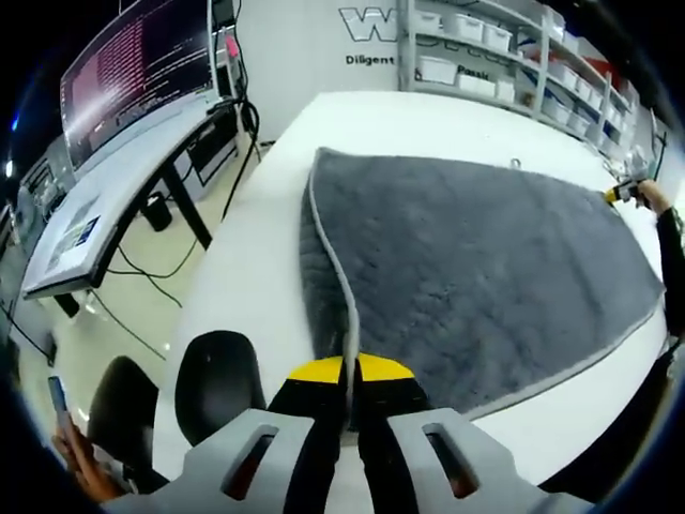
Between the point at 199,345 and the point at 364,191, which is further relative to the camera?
the point at 364,191

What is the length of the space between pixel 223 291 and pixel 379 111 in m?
0.567

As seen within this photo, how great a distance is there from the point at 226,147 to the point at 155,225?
1089 mm

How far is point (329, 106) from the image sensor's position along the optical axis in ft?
1.926

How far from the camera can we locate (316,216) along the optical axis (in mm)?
209

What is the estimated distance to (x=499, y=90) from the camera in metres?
1.556

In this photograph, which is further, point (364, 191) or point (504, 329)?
point (364, 191)

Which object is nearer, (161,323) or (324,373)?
(324,373)

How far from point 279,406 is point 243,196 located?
265 mm

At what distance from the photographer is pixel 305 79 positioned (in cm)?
185.9

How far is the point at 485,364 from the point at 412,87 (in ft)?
7.391

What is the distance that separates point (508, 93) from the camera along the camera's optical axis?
154.6cm

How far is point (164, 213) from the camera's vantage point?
57.68 inches

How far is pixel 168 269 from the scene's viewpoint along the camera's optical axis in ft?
4.046

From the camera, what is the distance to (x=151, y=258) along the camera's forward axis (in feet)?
4.292

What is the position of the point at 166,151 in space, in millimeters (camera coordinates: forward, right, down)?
(111, -129, -75)

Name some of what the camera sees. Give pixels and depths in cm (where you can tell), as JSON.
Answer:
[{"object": "phone", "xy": [59, 401]}, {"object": "grey towel", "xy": [483, 268], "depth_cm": 16.5}, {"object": "large monitor", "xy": [134, 59]}, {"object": "white table", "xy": [258, 268], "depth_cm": 18.7}]

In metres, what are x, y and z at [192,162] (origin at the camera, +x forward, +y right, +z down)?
(1.464, -1.295, -0.789)
